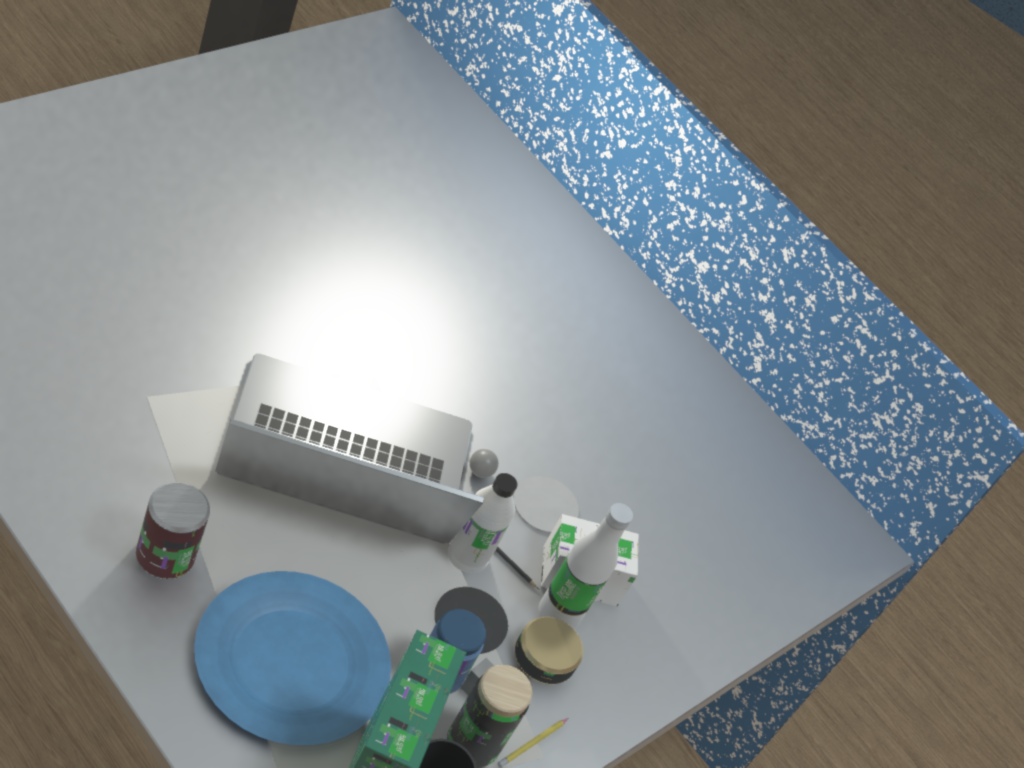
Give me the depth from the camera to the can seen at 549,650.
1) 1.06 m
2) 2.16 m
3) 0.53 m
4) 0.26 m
2)
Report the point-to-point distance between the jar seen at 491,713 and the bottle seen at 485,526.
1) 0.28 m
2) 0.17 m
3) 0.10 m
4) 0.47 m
1)
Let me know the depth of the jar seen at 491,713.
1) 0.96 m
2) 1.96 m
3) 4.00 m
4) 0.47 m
2)
